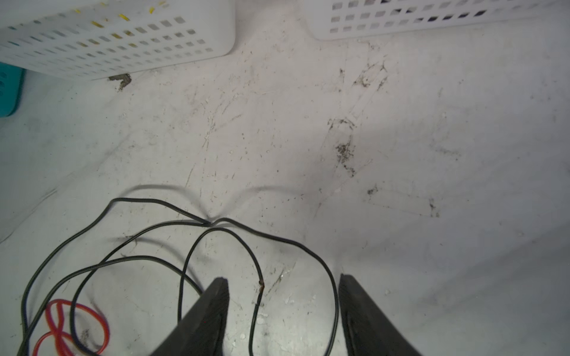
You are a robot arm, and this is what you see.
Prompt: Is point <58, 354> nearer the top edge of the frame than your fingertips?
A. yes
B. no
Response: B

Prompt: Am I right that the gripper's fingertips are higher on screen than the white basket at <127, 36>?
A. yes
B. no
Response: B

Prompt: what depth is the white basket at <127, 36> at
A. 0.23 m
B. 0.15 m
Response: B

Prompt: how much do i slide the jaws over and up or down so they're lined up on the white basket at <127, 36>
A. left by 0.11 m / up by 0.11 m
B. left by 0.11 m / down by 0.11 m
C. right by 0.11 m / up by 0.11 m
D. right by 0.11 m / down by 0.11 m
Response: A

